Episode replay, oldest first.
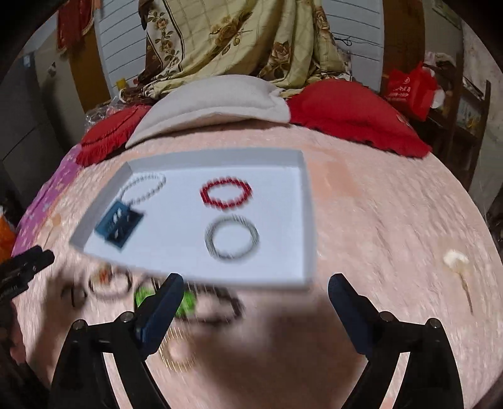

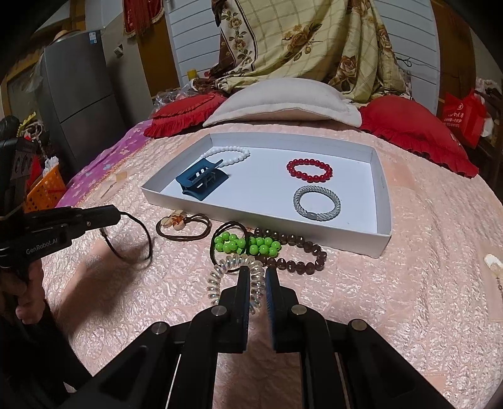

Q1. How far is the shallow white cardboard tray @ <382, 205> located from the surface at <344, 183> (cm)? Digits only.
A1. 7.4

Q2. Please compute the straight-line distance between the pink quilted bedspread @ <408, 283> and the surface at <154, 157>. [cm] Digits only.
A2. 55.9

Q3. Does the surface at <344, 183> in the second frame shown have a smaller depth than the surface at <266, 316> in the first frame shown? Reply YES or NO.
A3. NO

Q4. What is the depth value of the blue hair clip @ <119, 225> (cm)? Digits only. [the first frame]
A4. 22.4

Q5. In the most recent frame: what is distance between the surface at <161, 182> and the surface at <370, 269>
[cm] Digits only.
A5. 32.9

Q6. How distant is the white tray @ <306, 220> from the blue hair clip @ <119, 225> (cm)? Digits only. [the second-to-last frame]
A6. 24.7

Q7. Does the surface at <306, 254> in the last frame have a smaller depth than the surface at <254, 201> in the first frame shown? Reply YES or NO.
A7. YES

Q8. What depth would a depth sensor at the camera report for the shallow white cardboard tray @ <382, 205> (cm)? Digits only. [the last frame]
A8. 19.4

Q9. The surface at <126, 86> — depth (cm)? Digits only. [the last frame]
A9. 115.6

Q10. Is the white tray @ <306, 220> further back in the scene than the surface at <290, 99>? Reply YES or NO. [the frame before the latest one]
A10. NO

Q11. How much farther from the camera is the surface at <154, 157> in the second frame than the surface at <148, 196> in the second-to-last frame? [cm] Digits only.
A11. 15.7

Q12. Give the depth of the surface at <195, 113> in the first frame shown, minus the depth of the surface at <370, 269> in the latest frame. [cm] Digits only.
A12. 21.7

